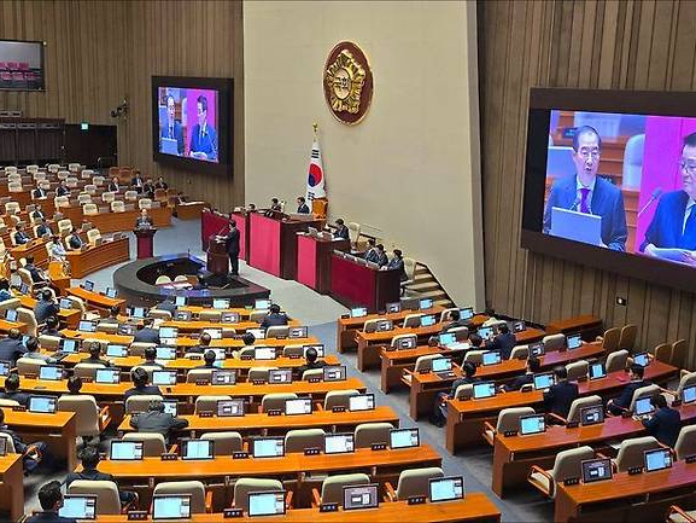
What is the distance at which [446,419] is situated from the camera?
1041cm

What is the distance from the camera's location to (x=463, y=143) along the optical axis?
652 inches

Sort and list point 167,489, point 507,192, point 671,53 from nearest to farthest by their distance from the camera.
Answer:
point 167,489 < point 671,53 < point 507,192

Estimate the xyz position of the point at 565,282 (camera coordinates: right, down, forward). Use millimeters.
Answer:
(4044, 382, 15458)

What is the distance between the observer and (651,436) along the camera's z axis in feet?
29.7

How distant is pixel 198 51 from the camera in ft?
89.1

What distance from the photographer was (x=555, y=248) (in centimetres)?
1509

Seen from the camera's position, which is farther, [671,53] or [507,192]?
[507,192]

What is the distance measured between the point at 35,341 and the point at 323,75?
37.5 feet

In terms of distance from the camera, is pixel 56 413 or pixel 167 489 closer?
pixel 167 489

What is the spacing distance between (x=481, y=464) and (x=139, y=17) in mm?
25453

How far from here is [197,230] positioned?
2550 cm

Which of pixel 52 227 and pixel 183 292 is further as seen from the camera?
pixel 52 227

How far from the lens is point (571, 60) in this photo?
14.9 metres

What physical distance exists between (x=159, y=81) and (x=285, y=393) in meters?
20.2

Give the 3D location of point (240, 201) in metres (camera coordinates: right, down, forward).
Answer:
(-3.32, -1.86, 25.81)

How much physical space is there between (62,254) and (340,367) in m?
9.69

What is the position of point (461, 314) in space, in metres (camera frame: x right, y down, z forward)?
(1.94, 0.91, 14.20)

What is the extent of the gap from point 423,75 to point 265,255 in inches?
218

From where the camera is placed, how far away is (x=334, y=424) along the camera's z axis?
922 cm

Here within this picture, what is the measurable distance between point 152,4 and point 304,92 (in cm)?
1095

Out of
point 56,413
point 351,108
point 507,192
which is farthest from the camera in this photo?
point 351,108

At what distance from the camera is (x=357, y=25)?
1936 cm
